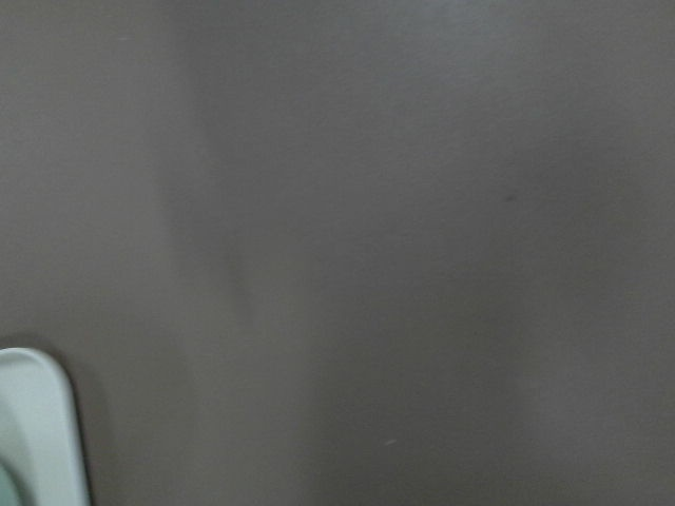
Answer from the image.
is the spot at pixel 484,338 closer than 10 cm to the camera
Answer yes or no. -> No.
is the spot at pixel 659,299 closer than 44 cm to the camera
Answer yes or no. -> Yes.
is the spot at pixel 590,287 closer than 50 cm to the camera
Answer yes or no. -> Yes.
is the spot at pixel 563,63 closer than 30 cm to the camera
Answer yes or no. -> Yes.
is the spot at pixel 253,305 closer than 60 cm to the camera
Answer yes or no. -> Yes.
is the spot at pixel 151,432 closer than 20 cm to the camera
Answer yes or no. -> No.
